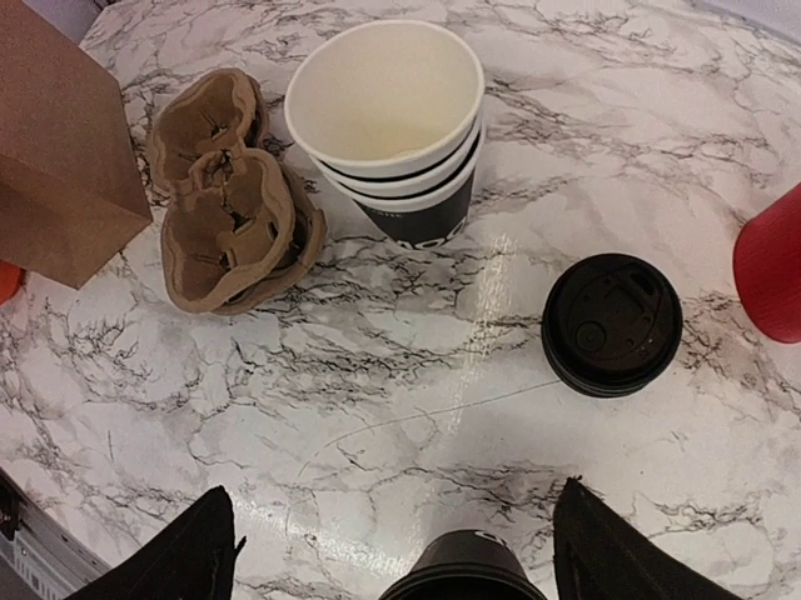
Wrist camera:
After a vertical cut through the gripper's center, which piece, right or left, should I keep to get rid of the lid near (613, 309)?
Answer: left
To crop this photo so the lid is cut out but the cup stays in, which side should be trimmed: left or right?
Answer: right
